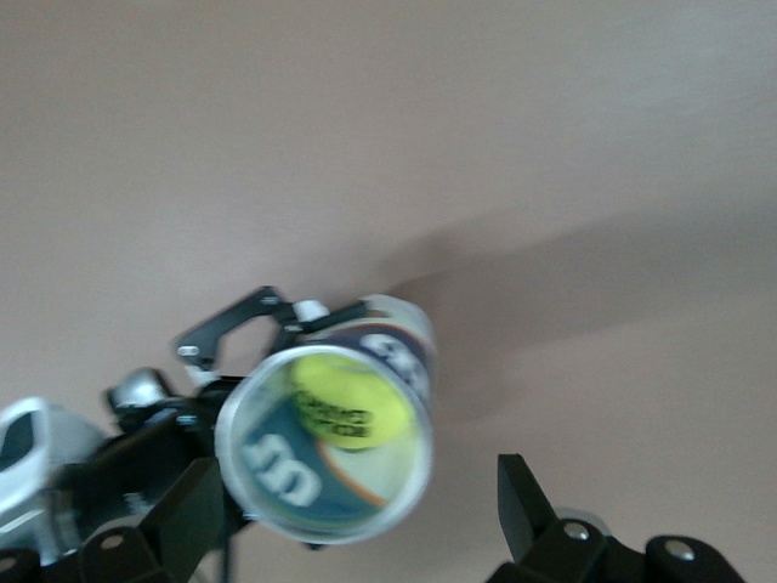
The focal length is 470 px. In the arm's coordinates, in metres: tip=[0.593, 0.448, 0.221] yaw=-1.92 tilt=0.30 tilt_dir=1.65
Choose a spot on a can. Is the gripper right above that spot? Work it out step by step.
Can: pixel (273, 468)
Going straight down, the gripper lands at: (391, 408)
Error right in the image: about -0.047 m
Error up in the image: about -0.023 m
Image right, in the arm's axes = (cos(yaw), sin(yaw)) = (cos(-1.92), sin(-1.92)) = (-0.342, -0.940)
Image up, in the arm's axes = (-sin(yaw), cos(yaw)) = (0.940, -0.342)
Move = error right * image right + error up * image up = -0.047 * (-0.342, -0.940) + (-0.023) * (0.940, -0.342) = (-0.006, 0.052) m
Target = tip + move = (0.593, 0.448) + (-0.006, 0.052) = (0.587, 0.500) m
Length of the move = sqrt((-0.006)^2 + 0.052^2) = 0.052 m
Lined up (within 0.02 m)? 0.052 >= 0.02, so no
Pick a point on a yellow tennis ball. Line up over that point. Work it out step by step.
Yellow tennis ball: pixel (347, 401)
Going straight down, the gripper lands at: (391, 408)
Error right in the image: about -0.020 m
Error up in the image: about 0.000 m
Image right, in the arm's axes = (cos(yaw), sin(yaw)) = (cos(-1.92), sin(-1.92)) = (-0.342, -0.940)
Image up, in the arm's axes = (-sin(yaw), cos(yaw)) = (0.940, -0.342)
Move = error right * image right + error up * image up = -0.020 * (-0.342, -0.940) + 0.000 * (0.940, -0.342) = (0.007, 0.019) m
Target = tip + move = (0.593, 0.448) + (0.007, 0.019) = (0.600, 0.467) m
Length of the move = sqrt(0.007^2 + 0.019^2) = 0.02025 m
Lined up already (within 0.02 m)? 0.02025 >= 0.02, so no
